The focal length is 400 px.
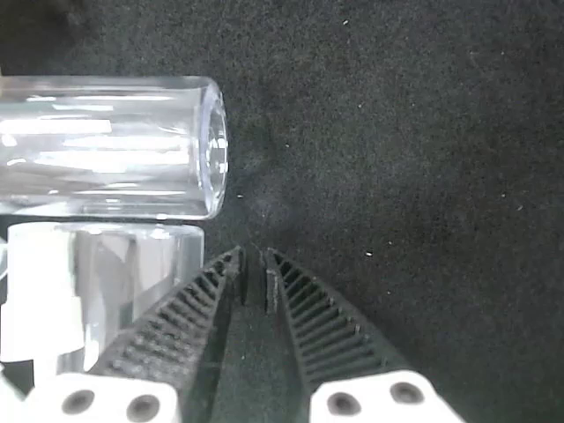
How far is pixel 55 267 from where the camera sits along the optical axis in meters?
0.131

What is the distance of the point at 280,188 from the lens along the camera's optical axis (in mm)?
150

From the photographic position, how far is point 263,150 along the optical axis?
15.1 centimetres

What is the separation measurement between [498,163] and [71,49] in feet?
0.547

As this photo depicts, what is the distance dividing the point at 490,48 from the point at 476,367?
0.383 feet

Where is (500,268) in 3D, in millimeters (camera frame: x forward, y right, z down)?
(146, 81, 23)

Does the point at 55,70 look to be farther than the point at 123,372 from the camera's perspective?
Yes

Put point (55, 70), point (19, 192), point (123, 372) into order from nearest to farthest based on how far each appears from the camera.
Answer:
point (123, 372) → point (19, 192) → point (55, 70)

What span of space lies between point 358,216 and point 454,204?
0.035 meters

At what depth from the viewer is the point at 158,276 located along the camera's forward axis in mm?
134

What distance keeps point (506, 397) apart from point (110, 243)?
151 mm

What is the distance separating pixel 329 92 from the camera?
149 mm

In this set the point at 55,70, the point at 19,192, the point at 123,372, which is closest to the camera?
the point at 123,372

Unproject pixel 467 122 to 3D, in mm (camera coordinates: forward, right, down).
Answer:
(146, 69, -31)

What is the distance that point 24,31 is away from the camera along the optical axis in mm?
158

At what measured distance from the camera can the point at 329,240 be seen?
0.489 ft

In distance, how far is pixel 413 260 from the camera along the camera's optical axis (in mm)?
148

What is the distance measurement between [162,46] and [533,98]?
0.139 m

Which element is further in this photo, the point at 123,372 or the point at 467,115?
the point at 467,115

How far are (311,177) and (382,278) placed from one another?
46 millimetres

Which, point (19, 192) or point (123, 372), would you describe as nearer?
point (123, 372)

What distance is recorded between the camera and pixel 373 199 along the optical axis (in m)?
0.148

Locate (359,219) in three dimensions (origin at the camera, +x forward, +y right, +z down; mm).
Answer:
(148, 31, 5)
